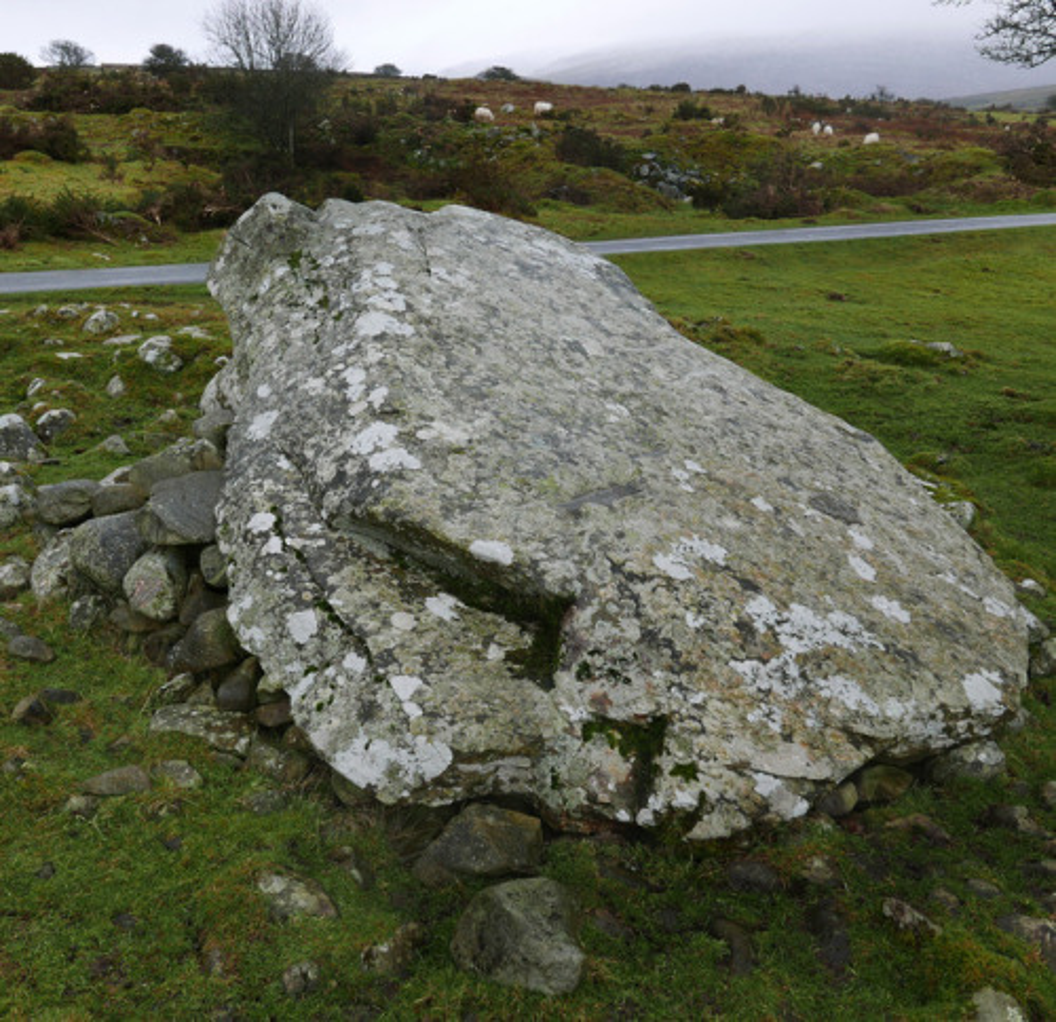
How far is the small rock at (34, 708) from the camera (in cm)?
571.9
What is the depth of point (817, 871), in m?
4.883
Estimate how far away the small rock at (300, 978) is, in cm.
403.9
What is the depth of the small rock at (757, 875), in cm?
484.4
